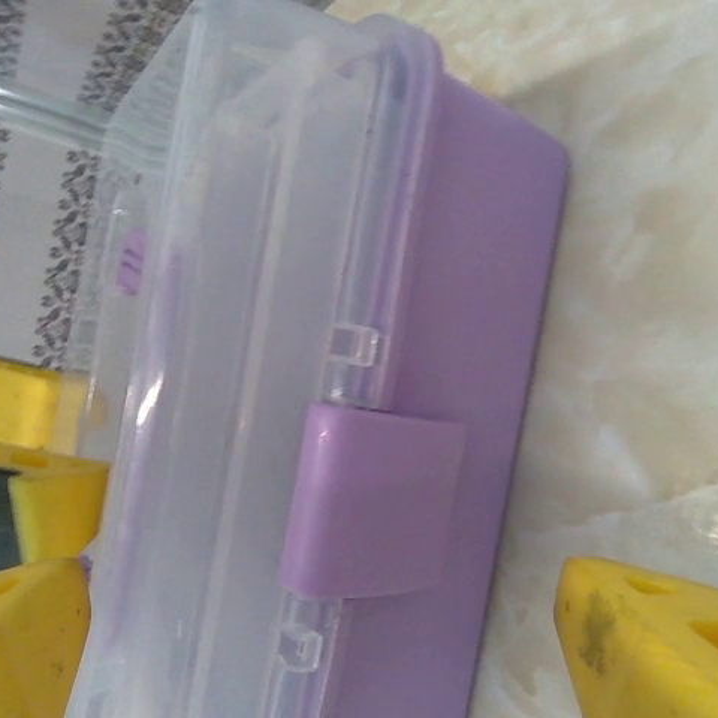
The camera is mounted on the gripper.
Query: Find the depth of the latch.
A. 10.8 cm B. 7.7 cm C. 15.2 cm D. 5.5 cm
Result: C.
Query: Exercise: find the lateral displacement from the fingertips to the latch.
Result: 1.3 cm to the right.
